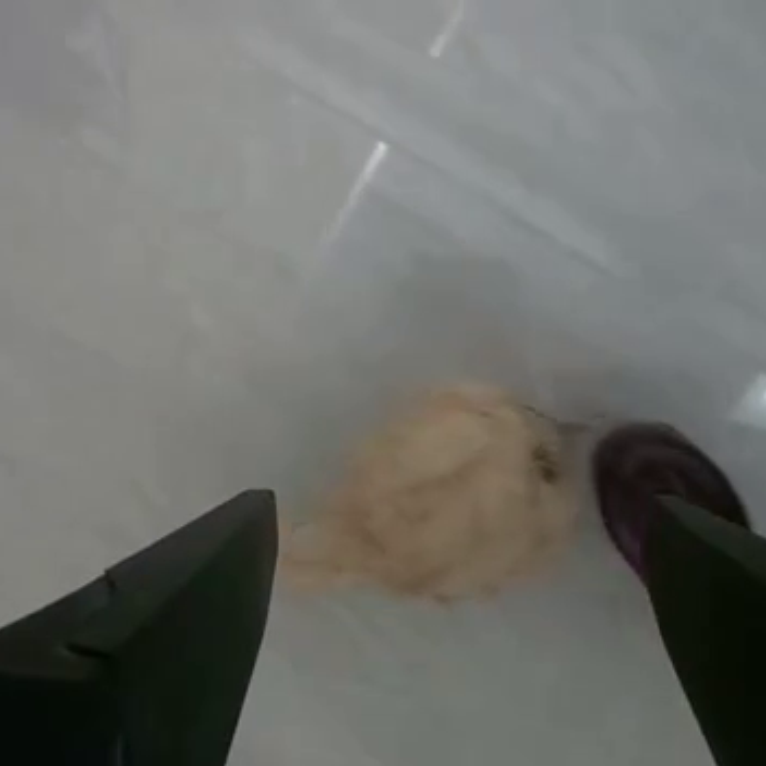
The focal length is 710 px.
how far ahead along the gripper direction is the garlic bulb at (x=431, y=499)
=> 0.8 centimetres from the fingertips.
